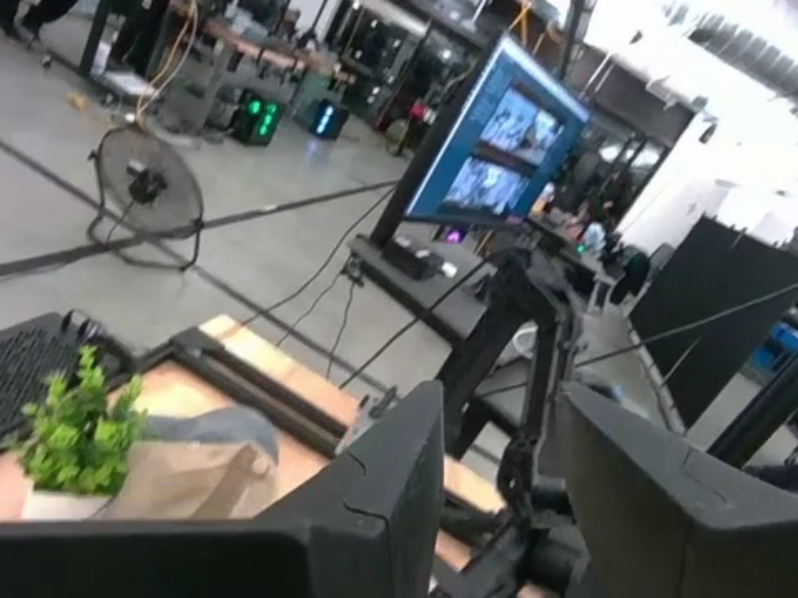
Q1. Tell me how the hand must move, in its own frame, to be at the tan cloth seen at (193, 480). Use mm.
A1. left by 221mm / down by 237mm / forward by 274mm

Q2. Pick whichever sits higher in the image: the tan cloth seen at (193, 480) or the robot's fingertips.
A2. the robot's fingertips

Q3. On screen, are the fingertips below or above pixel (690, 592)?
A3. above

